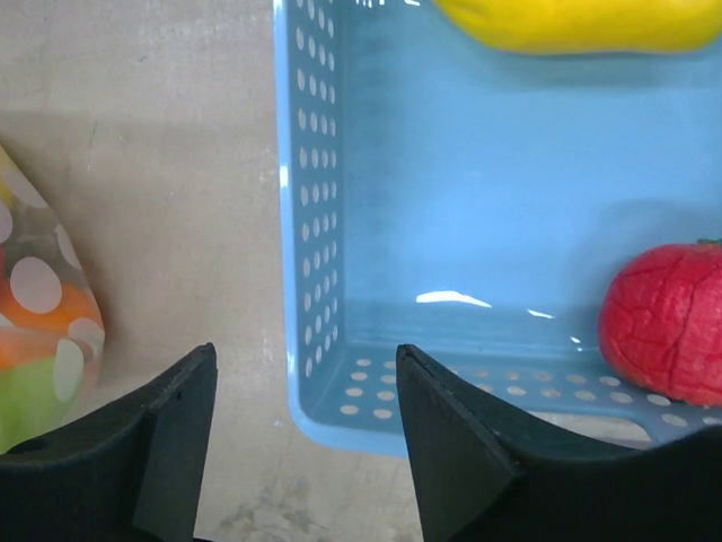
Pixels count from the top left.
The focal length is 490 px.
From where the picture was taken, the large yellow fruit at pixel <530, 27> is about 18.9 cm away.
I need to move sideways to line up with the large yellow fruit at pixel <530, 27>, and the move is 8.7 cm to the right.
